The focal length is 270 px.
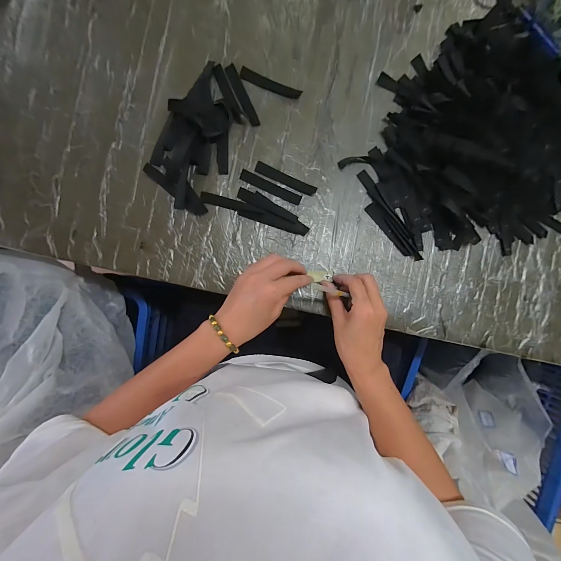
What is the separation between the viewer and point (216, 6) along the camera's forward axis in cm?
38.1

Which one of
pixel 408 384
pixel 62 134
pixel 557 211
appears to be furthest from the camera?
pixel 408 384

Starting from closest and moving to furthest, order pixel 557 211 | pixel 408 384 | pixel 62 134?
1. pixel 62 134
2. pixel 557 211
3. pixel 408 384

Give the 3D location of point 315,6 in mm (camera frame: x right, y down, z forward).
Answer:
(51, -395, 385)

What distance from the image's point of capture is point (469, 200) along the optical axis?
1.238 ft

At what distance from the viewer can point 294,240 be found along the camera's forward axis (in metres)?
0.383

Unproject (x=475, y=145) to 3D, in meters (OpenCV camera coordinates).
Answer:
(0.270, -0.187, 0.370)

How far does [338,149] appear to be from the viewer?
388 mm

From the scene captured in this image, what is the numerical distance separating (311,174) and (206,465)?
360 millimetres

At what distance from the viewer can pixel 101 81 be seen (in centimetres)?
36.9

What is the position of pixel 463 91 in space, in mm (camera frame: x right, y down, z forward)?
(255, -264, 373)

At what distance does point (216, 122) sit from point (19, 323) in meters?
0.389

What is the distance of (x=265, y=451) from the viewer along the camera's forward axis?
19.5 cm

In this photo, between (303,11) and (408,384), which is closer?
(303,11)

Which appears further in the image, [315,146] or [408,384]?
[408,384]

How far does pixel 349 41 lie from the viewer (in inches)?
15.43

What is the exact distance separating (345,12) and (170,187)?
1.183 feet

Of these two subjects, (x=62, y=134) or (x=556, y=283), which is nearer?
(x=62, y=134)

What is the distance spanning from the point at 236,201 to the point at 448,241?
31.3cm

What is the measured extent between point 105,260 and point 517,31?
2.220ft

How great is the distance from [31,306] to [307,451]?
0.416 metres

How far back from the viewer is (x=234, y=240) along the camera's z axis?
1.234 ft

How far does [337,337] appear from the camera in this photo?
0.349 metres
